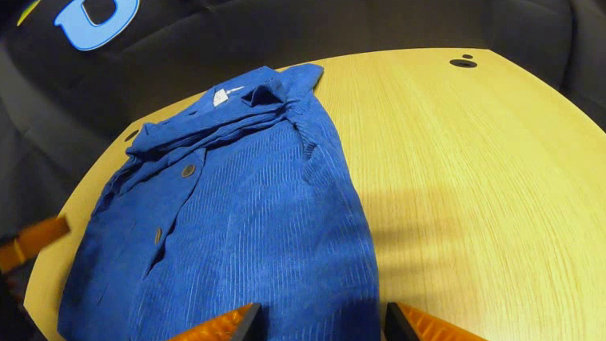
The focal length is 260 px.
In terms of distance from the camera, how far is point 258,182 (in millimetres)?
261

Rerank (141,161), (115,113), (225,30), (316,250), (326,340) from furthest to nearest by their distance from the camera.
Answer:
1. (115,113)
2. (225,30)
3. (141,161)
4. (316,250)
5. (326,340)

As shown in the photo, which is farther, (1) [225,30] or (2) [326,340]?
(1) [225,30]

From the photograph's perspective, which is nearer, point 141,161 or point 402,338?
point 402,338

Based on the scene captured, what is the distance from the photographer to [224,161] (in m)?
0.32

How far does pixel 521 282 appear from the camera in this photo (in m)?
0.11

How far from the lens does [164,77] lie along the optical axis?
0.61m

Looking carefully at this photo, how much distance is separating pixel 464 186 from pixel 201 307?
249 millimetres

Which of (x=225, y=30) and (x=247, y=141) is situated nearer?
(x=247, y=141)

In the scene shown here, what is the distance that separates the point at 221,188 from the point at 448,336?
26.0 centimetres

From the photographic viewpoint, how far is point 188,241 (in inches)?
8.84

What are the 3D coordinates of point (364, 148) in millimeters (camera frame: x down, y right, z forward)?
(-28, 66, 269)

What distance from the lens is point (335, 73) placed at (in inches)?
18.63

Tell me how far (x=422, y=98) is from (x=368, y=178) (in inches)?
7.44

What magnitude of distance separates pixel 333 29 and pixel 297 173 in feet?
1.50

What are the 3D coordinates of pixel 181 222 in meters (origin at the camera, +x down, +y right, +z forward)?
(0.059, -0.134, 0.251)

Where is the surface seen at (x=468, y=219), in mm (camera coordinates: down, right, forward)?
(40, 130, 168)

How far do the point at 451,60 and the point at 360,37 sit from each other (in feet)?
0.70

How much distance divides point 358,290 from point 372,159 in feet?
0.51

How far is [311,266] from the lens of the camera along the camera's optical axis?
0.17 metres

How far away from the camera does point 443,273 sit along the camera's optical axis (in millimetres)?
143

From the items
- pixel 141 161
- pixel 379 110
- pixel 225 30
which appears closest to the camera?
pixel 379 110

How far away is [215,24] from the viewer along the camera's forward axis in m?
0.49
